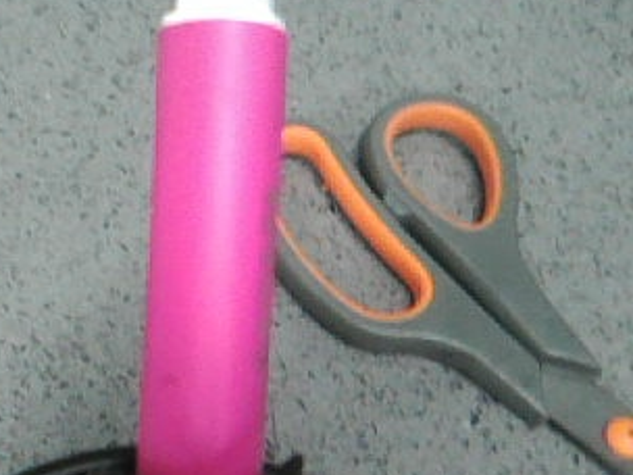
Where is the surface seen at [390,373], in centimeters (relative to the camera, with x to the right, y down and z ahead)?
(1.8, 3.4, 25.8)

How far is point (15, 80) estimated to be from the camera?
29.3cm

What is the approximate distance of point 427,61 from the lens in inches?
12.60

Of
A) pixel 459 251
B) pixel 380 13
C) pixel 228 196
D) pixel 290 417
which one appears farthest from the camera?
pixel 380 13

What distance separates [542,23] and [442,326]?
4.91 inches

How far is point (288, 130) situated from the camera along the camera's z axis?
283 mm

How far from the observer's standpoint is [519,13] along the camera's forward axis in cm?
33.7

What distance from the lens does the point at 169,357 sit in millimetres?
103

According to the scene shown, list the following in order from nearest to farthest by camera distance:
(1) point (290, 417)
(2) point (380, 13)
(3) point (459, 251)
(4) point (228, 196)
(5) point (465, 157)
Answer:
1. (4) point (228, 196)
2. (1) point (290, 417)
3. (3) point (459, 251)
4. (5) point (465, 157)
5. (2) point (380, 13)

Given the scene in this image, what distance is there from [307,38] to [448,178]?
6.4 centimetres

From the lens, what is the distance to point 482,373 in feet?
0.834

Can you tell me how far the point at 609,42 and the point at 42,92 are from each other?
175mm

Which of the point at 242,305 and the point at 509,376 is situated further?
the point at 509,376

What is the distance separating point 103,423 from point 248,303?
0.479 feet

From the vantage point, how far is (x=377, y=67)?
0.316 metres

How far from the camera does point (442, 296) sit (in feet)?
0.858

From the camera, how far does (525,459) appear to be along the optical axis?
251mm

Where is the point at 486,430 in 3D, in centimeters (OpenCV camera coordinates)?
(4.1, 4.7, 25.3)

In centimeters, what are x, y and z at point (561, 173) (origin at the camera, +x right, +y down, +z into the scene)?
(6.9, -1.8, 30.2)

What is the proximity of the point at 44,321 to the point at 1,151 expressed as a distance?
5.6 centimetres

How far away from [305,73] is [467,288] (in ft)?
0.283

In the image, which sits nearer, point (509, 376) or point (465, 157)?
point (509, 376)

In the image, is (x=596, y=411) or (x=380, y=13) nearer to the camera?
(x=596, y=411)
